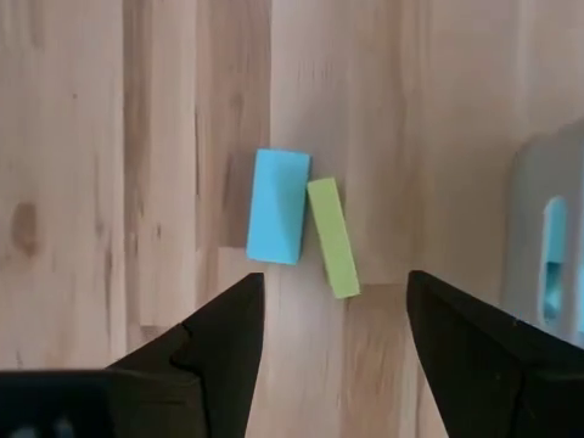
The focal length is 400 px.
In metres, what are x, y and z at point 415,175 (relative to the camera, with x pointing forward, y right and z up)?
(0.220, 0.070, 0.024)

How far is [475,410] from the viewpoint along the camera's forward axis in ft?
0.232

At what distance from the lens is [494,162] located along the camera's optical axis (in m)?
0.215

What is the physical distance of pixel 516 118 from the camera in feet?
0.698

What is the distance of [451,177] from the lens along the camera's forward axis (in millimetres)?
218

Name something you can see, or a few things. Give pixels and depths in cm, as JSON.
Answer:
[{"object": "thin green bar", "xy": [335, 237], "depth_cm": 20.0}, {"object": "blue bar", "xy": [278, 206], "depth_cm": 21.5}]

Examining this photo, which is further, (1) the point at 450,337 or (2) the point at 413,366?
(2) the point at 413,366

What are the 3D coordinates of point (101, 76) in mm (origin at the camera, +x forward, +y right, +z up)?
(234, -112, 84)

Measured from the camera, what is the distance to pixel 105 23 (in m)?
0.232

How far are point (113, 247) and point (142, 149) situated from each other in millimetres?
62

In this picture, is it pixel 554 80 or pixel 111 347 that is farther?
pixel 111 347

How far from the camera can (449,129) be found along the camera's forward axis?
0.217m

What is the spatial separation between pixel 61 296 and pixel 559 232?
0.278 meters

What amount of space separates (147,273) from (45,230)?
6.9cm

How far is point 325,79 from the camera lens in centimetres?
22.2

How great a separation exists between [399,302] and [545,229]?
0.288 feet

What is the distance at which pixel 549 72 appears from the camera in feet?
0.687

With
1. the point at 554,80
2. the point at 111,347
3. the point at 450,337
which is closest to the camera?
the point at 450,337
